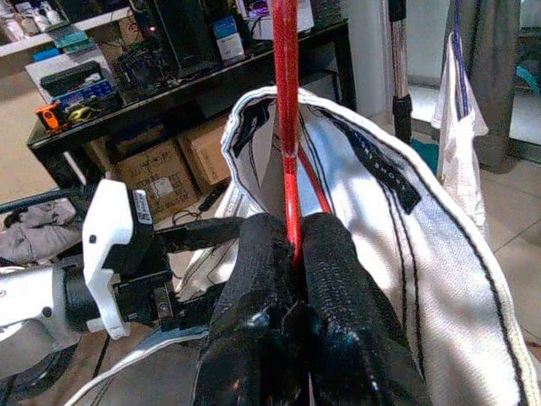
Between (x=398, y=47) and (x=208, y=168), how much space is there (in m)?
0.943

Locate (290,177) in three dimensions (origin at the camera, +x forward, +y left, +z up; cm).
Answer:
(9.2, -0.5, 0.6)

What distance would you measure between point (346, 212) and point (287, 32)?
0.275 ft

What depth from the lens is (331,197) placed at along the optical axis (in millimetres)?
139

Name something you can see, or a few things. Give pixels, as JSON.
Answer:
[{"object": "cluttered dark shelf", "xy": [169, 59]}]

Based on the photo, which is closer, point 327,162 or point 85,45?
point 327,162

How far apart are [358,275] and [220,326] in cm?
2.8

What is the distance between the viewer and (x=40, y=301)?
225 mm

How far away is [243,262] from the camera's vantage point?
73mm

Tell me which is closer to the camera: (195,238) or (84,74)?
(195,238)

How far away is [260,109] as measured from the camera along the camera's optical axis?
0.128 m

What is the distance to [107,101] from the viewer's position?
3.982 feet

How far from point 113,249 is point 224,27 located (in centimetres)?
127.2

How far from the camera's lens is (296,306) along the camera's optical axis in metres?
0.062

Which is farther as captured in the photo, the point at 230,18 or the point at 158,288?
the point at 230,18

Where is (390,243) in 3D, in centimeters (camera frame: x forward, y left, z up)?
(11.9, -4.2, -1.5)

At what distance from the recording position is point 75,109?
1.174 metres

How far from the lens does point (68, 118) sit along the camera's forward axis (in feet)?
3.788
